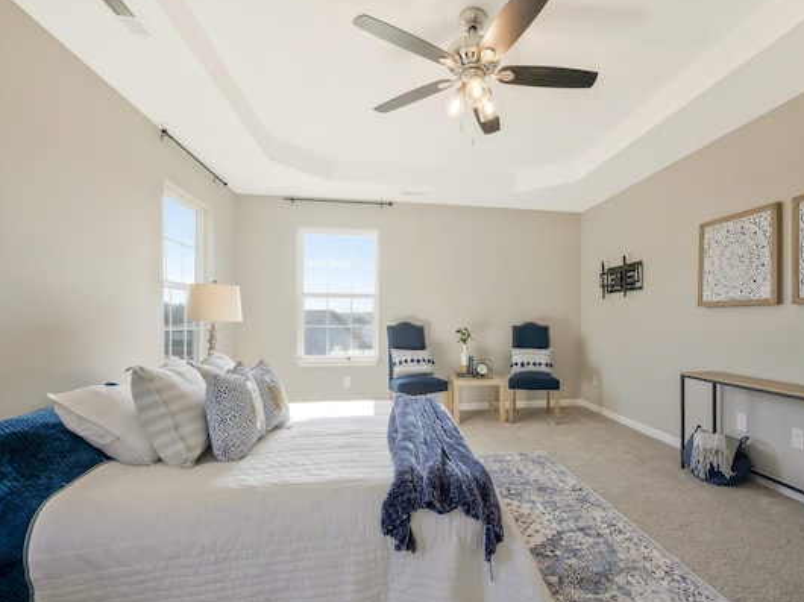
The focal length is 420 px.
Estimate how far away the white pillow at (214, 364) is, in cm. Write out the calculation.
Edges: (188, 361), (235, 364)
Actual size ≈ 28.8 cm
Size in the image = √((235 − 188)² + (364 − 361)²) = 47 px
Distance = focal length × actual size ÷ size in the image = 420 × 28.8 ÷ 47 = 257.4 cm
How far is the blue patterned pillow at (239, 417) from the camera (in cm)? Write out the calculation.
Edges: (230, 372), (239, 460)
Actual size ≈ 37.7 cm
Size in the image = √((239 − 230)² + (460 − 372)²) = 88 px
Distance = focal length × actual size ÷ size in the image = 420 × 37.7 ÷ 88 = 179.9 cm
